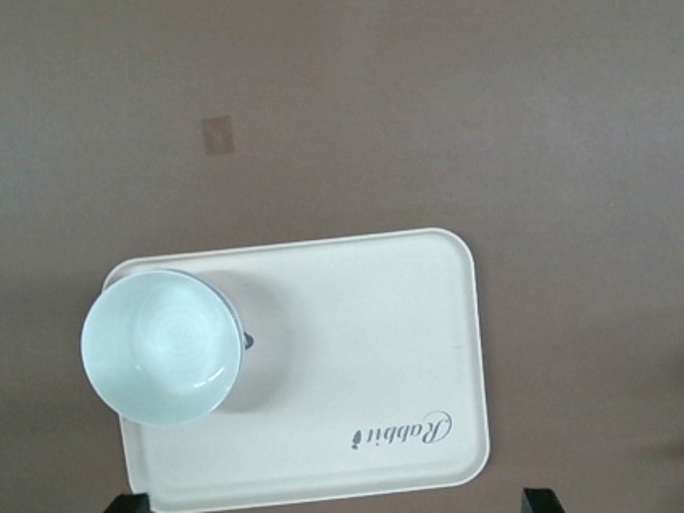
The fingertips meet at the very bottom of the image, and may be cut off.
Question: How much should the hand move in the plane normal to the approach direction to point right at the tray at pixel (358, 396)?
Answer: Left 0.8 cm, down 7.9 cm.

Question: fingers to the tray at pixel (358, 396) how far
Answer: Approximately 36.9 cm.

